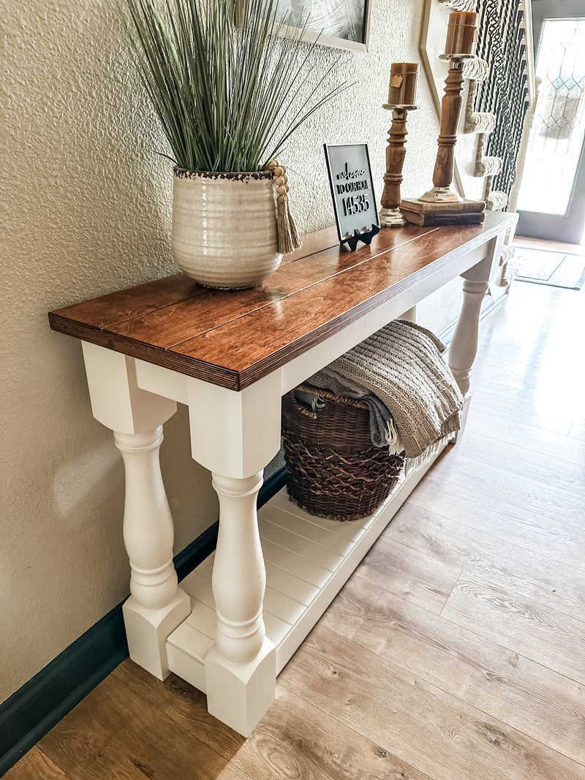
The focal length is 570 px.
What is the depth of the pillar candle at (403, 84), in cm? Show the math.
Endpoints: (404, 62), (401, 105)
Real span ≈ 10.8 cm
Span in pixels = sqrt((404 - 401)^2 + (105 - 62)^2) = 43 px
Distance = focal length * real span / span in pixels = 570 * 10.8 / 43 = 143.2 cm
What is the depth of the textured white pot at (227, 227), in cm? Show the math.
Endpoints: (227, 173), (227, 288)
Real span ≈ 19.2 cm
Span in pixels = 288 - 173 = 115 px
Distance = focal length * real span / span in pixels = 570 * 19.2 / 115 = 95.2 cm
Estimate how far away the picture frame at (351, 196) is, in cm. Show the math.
Endpoints: (337, 145), (355, 250)
Real span ≈ 25.2 cm
Span in pixels = sqrt((355 - 337)^2 + (250 - 145)^2) = 107 px
Distance = focal length * real span / span in pixels = 570 * 25.2 / 107 = 134.2 cm
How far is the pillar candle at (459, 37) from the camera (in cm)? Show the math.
Endpoints: (463, 11), (457, 56)
Real span ≈ 12.2 cm
Span in pixels = sqrt((463 - 457)^2 + (56 - 11)^2) = 45 px
Distance = focal length * real span / span in pixels = 570 * 12.2 / 45 = 154.5 cm
